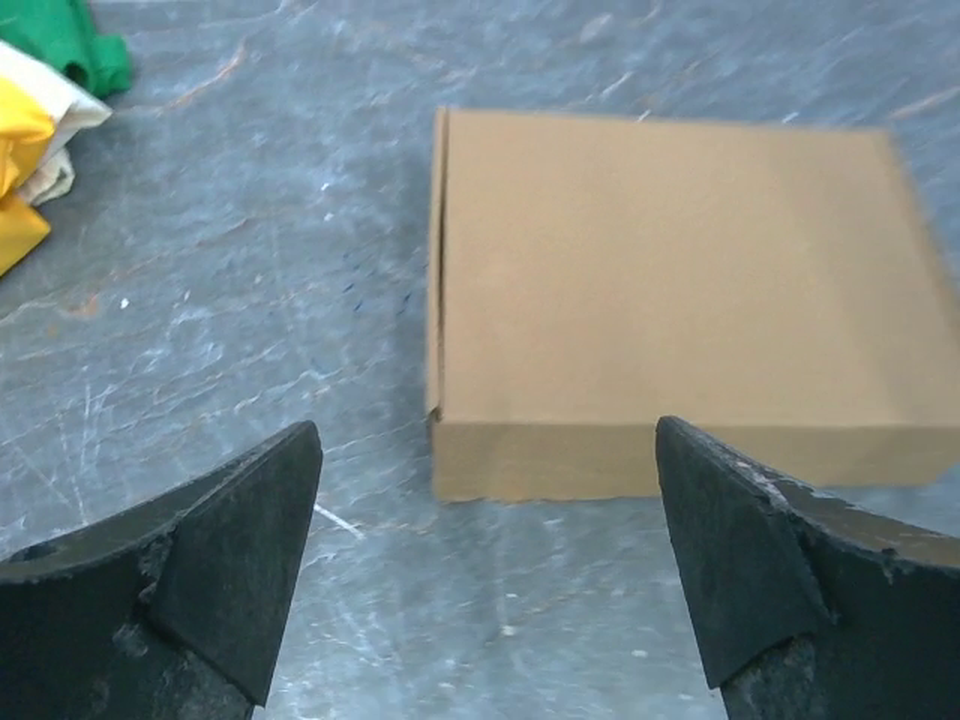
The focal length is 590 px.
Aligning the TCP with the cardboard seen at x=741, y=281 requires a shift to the right.
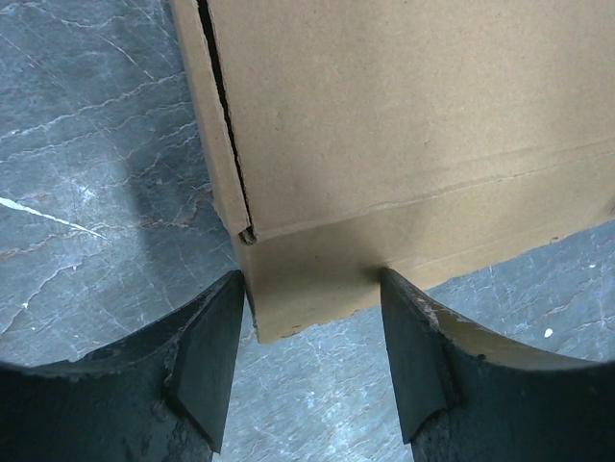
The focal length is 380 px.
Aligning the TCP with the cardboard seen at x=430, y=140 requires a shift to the right.
